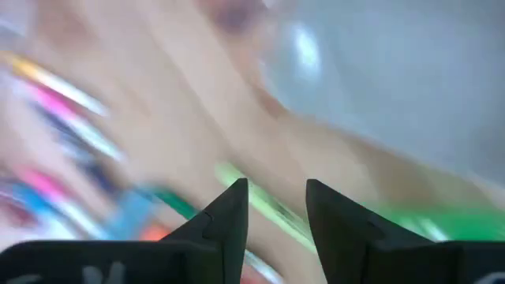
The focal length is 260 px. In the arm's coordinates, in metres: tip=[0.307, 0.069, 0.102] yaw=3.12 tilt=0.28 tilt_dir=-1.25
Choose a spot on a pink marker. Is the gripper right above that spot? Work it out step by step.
Pink marker: pixel (48, 188)
Spot straight below the gripper: (279, 151)
Error right in the image ~ -0.216 m
Error up in the image ~ -0.038 m
Image right, in the arm's axes = (cos(yaw), sin(yaw)) = (cos(3.12), sin(3.12)) = (-1.000, 0.022)
Image up, in the arm's axes = (-sin(yaw), cos(yaw)) = (-0.022, -1.000)
Move = error right * image right + error up * image up = -0.216 * (-1.000, 0.022) + (-0.038) * (-0.022, -1.000) = (0.217, 0.033) m
Goal = tip + move = (0.307, 0.069) + (0.217, 0.033) = (0.524, 0.102) m
Distance to move = sqrt(0.217**2 + 0.033**2) = 0.219 m
Lined up (within 0.02 m)? 0.219 >= 0.02, so no
